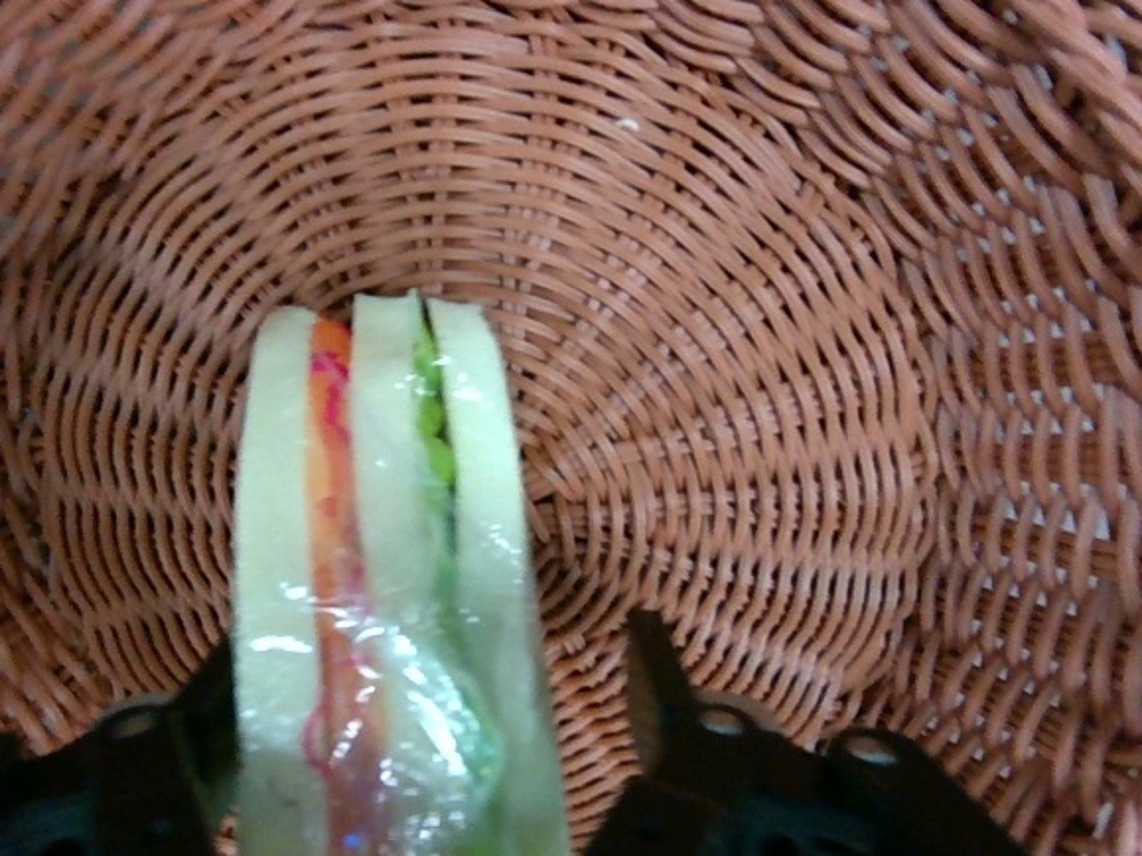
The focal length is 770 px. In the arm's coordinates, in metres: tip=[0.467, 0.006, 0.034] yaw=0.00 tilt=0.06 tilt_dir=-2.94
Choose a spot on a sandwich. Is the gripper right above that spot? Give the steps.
Sandwich: at (389, 580)
Where the gripper would land: (459, 637)
Offset right in the picture ≈ -0.007 m
Offset up in the picture ≈ 0.028 m
Picture right, in the arm's axes = (cos(yaw), sin(yaw)) = (cos(0.00), sin(0.00)) = (1.000, 0.000)
Picture up, in the arm's axes = (-sin(yaw), cos(yaw)) = (0.000, 1.000)
Move = offset right * picture right + offset up * picture up = -0.007 * (1.000, 0.000) + 0.028 * (0.000, 1.000) = (-0.007, 0.028) m
Target = tip + move = (0.467, 0.006) + (-0.007, 0.028) = (0.460, 0.034) m
Distance to move = sqrt((-0.007)^2 + 0.028^2) = 0.029 m
Lined up (within 0.02 m)? 0.029 >= 0.02, so no
